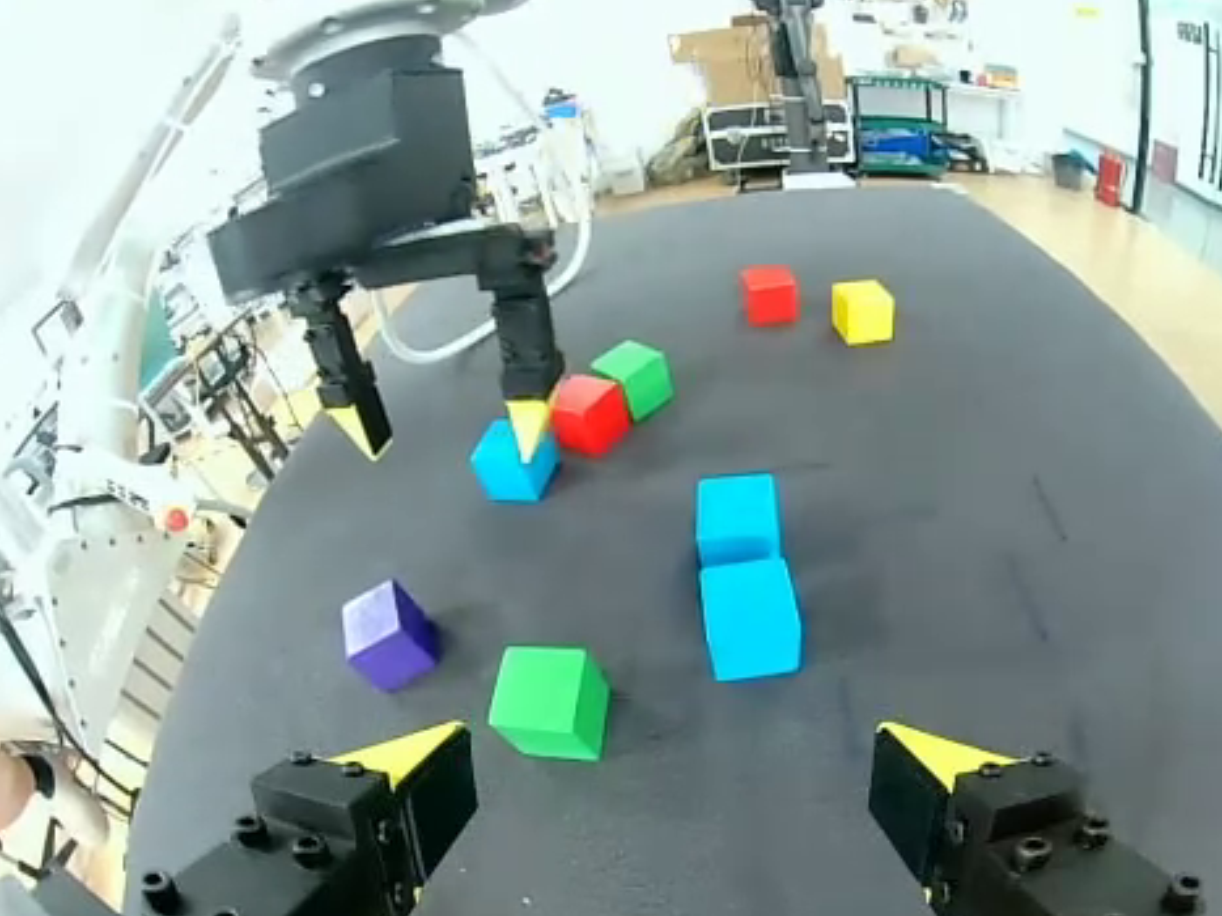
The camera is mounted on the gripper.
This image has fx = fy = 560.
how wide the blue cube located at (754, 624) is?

Approx. 3.1 centimetres.

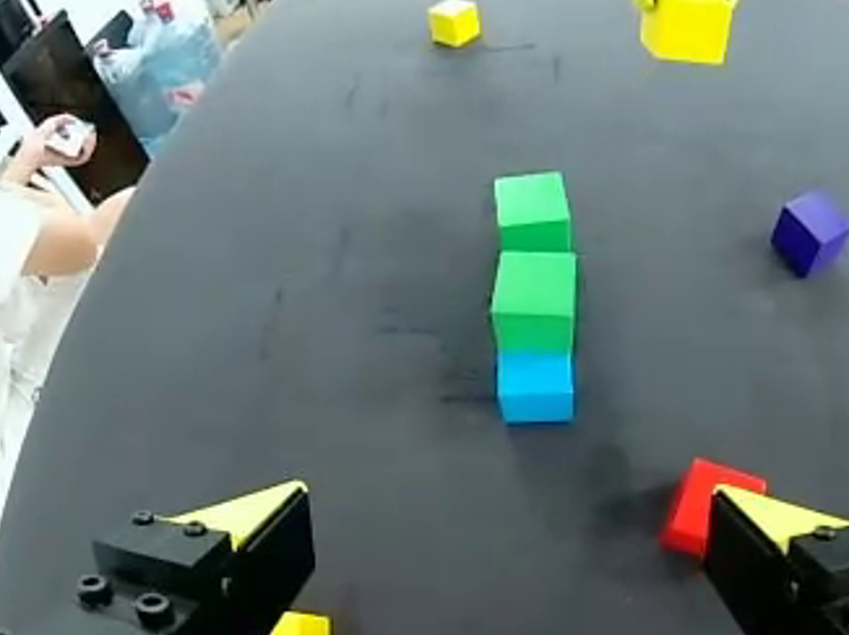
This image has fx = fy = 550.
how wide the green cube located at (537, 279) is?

Approx. 3.0 centimetres.

